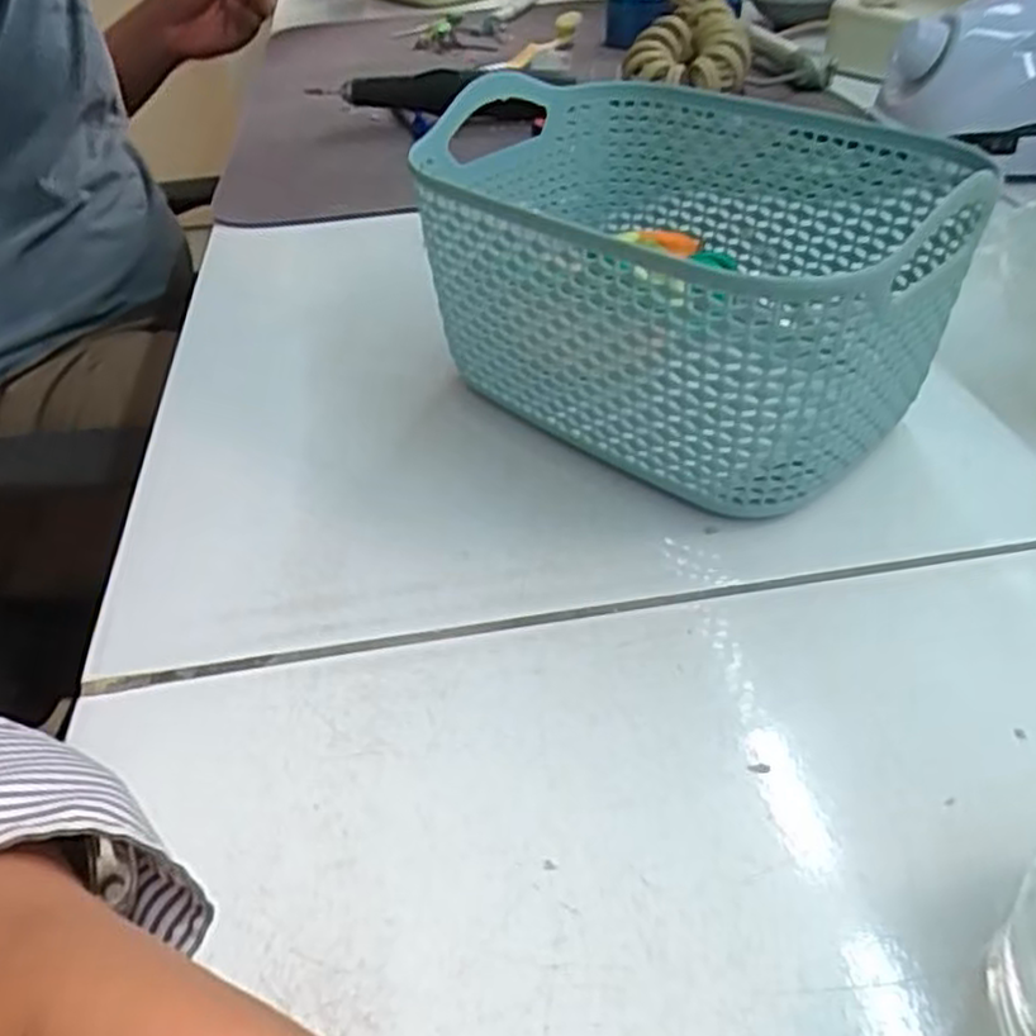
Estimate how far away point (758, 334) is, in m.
0.25
